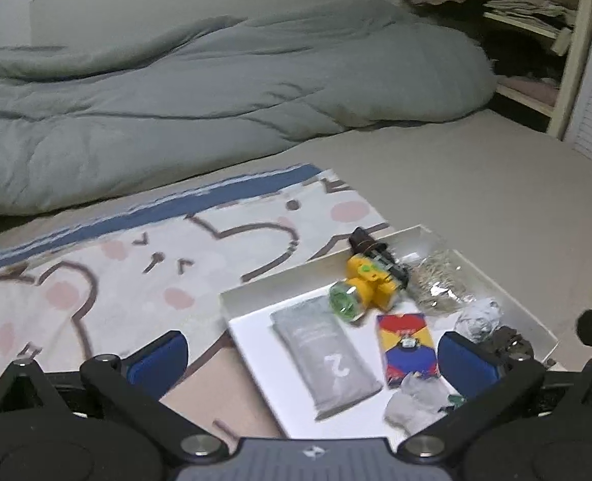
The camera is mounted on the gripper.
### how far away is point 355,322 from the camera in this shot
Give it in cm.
44.9

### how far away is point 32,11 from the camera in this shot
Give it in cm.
75.7

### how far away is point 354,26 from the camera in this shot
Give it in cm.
110.2

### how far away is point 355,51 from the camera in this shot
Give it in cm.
100.3

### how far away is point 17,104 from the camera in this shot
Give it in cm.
60.8

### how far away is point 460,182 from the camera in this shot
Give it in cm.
77.7

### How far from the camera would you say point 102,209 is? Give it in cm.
64.2

